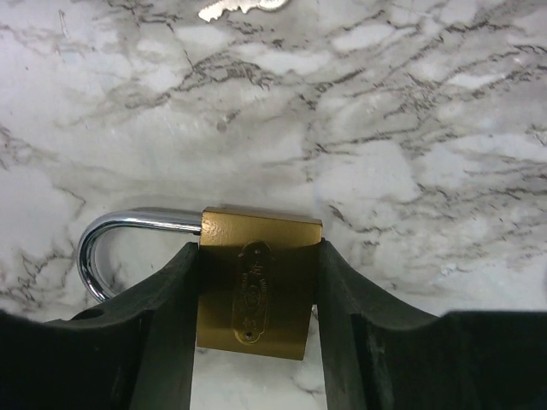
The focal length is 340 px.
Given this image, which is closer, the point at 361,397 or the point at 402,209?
the point at 361,397

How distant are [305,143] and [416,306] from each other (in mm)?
93

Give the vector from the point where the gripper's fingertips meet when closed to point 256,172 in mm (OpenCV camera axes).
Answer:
(-3, -35, 3)

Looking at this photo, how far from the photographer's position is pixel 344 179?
0.492 ft

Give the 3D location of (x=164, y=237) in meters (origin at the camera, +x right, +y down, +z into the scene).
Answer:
(-0.054, 0.015, 0.162)

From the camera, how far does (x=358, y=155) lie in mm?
147

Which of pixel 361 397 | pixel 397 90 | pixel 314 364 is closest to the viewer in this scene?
pixel 361 397

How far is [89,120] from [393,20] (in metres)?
0.140

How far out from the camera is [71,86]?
15.1 centimetres

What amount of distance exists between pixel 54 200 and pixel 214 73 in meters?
0.100

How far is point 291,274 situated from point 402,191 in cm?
6.2

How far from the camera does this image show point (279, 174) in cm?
15.2

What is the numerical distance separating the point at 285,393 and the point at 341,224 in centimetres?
9.6

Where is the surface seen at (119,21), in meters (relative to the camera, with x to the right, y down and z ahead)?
(-0.068, -0.080, 0.143)

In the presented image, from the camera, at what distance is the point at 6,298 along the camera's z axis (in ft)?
0.579

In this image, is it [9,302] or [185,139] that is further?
[9,302]

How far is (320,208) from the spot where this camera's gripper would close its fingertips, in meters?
0.033

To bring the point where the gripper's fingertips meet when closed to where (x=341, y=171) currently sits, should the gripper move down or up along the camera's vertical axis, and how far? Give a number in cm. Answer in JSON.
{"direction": "up", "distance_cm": 3.5}

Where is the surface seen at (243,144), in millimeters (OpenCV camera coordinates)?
(-15, -28, 150)

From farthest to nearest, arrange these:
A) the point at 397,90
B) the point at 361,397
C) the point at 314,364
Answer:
the point at 314,364 → the point at 397,90 → the point at 361,397

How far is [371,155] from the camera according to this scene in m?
0.147

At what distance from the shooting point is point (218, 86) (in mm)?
146

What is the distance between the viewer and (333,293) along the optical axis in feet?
0.298

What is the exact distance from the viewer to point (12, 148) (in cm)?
15.9

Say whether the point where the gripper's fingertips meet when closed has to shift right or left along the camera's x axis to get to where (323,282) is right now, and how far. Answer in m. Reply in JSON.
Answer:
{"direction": "right", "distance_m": 0.022}

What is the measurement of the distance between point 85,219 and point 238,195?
78 mm

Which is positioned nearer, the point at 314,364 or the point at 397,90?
the point at 397,90
